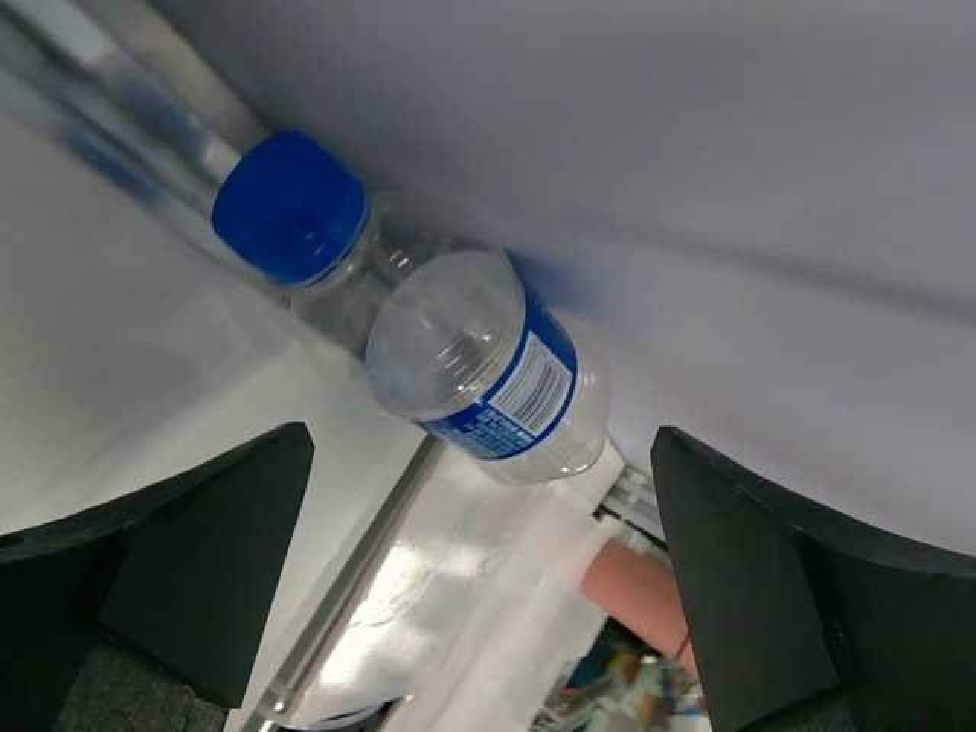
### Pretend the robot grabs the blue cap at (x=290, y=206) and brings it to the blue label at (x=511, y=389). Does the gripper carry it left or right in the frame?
right

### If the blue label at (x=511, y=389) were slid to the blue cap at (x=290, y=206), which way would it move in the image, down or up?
up

